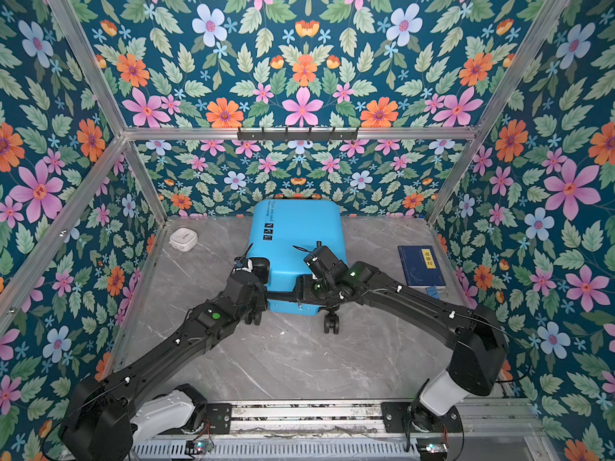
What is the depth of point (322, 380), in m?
0.818
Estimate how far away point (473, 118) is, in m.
0.921
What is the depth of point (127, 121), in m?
0.924
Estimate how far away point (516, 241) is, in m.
0.823
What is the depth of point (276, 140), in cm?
95.7
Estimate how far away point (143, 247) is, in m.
1.138
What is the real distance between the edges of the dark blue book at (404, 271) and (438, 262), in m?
0.135
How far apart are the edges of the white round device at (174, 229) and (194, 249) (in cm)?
12.7
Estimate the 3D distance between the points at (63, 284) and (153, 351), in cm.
42.8
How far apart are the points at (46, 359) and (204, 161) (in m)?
0.741
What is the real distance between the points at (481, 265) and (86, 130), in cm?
131.5
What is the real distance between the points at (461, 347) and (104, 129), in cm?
107.9
